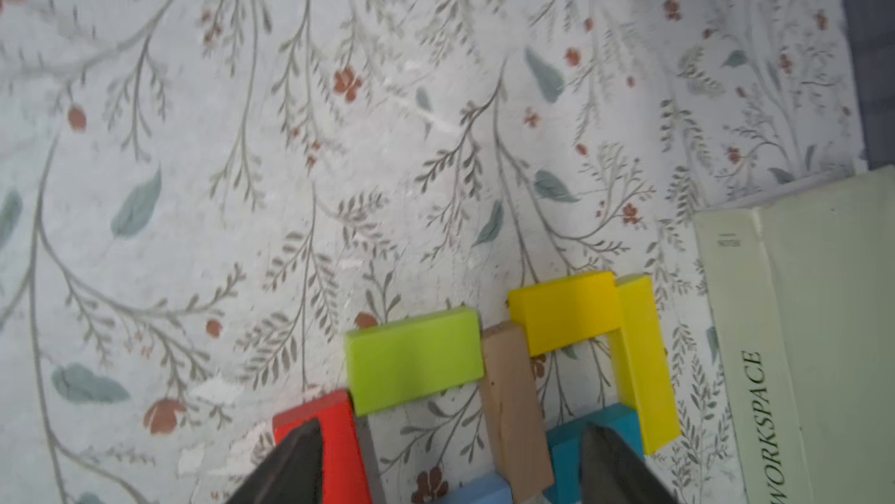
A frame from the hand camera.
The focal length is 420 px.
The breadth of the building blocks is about three centimetres.
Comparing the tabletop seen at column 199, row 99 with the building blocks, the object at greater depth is the building blocks.
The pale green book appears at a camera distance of twenty-eight centimetres.
